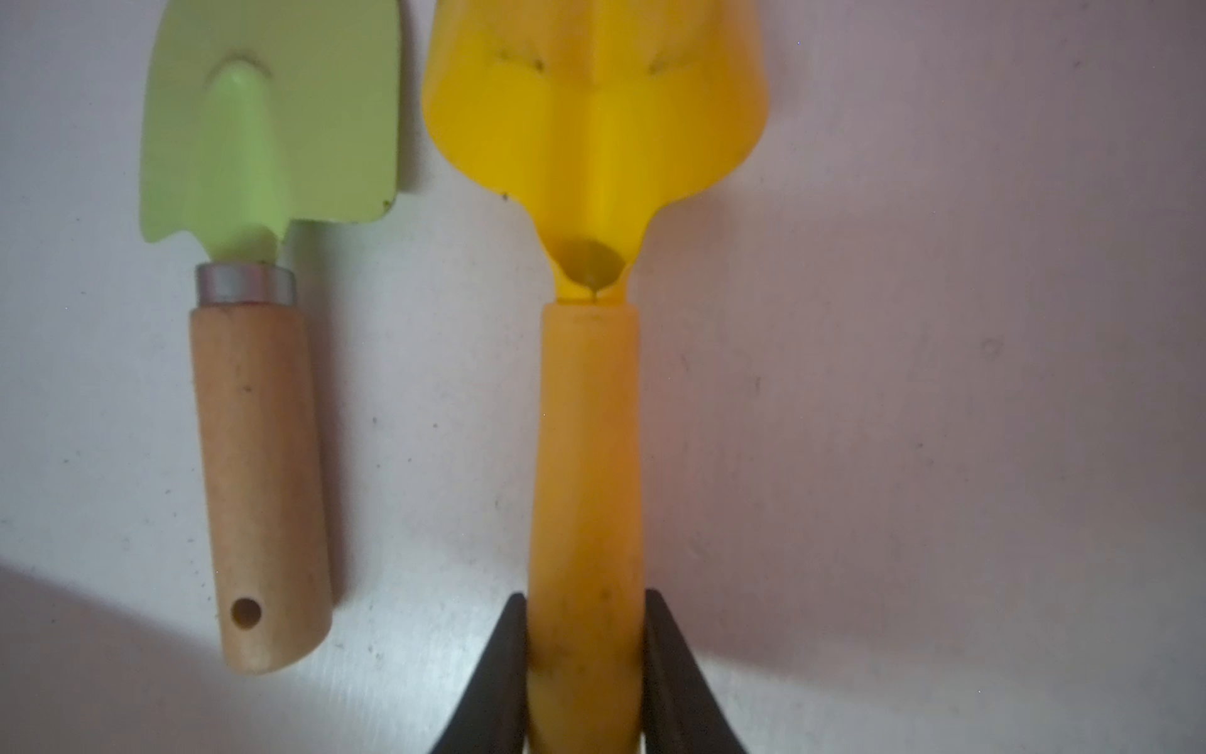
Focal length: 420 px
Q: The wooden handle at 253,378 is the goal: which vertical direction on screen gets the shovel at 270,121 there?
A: down
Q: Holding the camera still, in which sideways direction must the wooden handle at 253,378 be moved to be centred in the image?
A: right
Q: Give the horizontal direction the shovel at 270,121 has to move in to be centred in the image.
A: right
